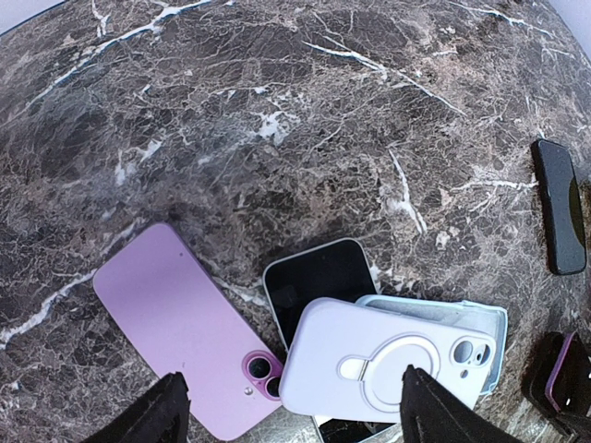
Query: What's the distance to the black-screened phone at column 319, row 281 from the camera position in centimeters? Number only.
Result: 20.1
Query: Tell me how far into the scene the pink phone at column 175, row 323 sits, measured from the camera. In centimeters, please. Number only.
Result: 18.6
Query: Figure out whether the point at column 333, row 80 or the lilac case at column 389, row 361 is nearer the camera.
Result: lilac case at column 389, row 361
